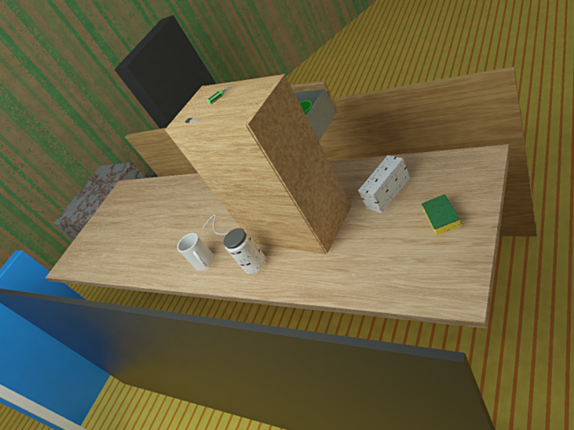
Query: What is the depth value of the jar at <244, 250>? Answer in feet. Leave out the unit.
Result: 4.9
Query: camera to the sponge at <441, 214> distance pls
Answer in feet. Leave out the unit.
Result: 4.4
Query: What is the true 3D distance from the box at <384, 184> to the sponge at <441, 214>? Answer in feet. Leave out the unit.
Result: 0.7
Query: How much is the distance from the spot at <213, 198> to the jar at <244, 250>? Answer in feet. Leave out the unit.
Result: 1.8
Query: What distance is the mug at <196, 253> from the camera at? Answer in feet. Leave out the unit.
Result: 5.3
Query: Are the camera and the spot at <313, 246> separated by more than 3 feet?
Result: Yep
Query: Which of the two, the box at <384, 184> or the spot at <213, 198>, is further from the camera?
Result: spot at <213, 198>
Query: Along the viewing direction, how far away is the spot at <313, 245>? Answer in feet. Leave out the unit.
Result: 4.8
